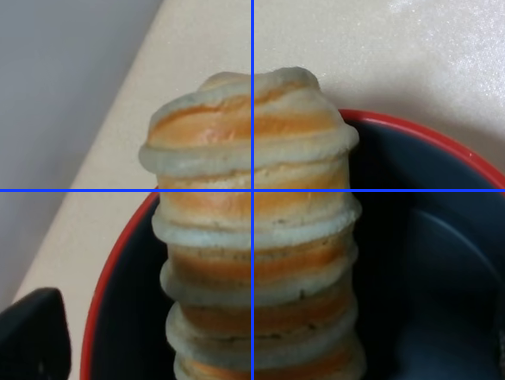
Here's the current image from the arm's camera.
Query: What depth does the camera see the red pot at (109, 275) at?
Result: roughly 19.5 cm
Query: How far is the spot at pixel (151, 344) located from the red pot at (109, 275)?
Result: roughly 3.3 cm
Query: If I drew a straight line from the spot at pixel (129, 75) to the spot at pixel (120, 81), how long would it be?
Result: roughly 0.7 cm
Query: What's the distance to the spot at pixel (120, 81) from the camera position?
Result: roughly 31.0 cm
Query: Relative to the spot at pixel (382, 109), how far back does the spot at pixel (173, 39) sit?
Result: roughly 6.3 cm
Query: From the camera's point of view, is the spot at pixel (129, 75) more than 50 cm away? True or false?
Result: false
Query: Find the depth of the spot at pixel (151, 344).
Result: roughly 20.6 cm
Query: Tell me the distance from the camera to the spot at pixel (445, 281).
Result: roughly 19.5 cm
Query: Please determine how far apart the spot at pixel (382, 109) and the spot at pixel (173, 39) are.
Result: roughly 13.3 cm
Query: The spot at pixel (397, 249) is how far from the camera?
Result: roughly 20.5 cm
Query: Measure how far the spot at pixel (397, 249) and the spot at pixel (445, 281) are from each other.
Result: roughly 2.1 cm
